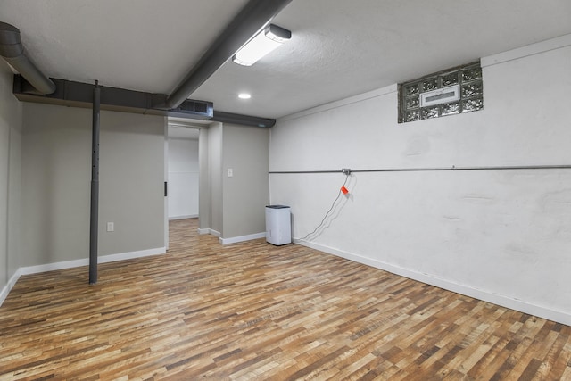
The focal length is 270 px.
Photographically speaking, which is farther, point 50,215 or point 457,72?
point 50,215

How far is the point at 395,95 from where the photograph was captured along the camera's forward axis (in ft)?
10.8

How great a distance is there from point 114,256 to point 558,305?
4.95 m

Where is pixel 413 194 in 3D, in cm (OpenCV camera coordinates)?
(150, 4, 313)

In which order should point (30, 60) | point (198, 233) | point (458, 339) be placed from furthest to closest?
point (198, 233) → point (30, 60) → point (458, 339)

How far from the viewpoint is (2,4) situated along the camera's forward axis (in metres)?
1.71

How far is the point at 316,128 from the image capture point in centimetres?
438

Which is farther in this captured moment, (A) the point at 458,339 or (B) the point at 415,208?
(B) the point at 415,208

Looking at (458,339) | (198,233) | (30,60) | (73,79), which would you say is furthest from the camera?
(198,233)

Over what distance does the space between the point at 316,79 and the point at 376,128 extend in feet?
3.43

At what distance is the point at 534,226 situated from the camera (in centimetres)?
230

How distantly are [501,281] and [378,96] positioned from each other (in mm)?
2419

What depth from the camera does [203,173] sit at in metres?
5.75

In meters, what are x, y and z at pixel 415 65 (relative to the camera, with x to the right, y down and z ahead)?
(1.34, -1.29, 2.74)

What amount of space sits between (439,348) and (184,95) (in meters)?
3.39

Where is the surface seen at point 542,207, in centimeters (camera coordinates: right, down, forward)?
(218, 14, 226)

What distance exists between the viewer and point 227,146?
485 centimetres

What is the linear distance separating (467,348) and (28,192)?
4785mm

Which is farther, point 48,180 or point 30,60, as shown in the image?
point 48,180

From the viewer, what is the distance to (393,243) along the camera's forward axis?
3.31m

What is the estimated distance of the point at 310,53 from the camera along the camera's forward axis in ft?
7.95

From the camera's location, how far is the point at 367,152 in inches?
143

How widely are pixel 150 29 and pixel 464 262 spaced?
11.6 ft
